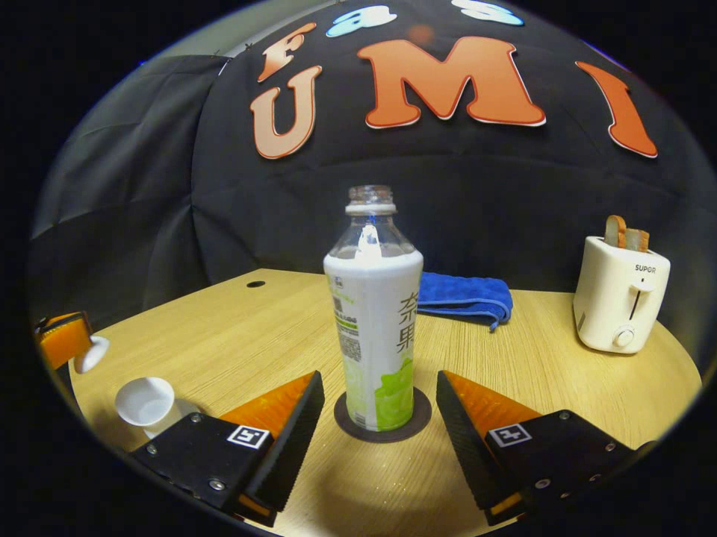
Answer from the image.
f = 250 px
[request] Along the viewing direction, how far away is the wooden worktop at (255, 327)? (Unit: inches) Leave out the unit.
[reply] 14.2
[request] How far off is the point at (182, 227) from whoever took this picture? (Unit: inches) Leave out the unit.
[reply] 27.3
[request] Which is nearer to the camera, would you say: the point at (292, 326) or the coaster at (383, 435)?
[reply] coaster at (383, 435)
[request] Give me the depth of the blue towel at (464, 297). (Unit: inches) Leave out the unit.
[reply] 13.3
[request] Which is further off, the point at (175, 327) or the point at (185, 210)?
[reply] point at (185, 210)
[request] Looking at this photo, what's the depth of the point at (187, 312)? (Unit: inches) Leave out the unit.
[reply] 16.8
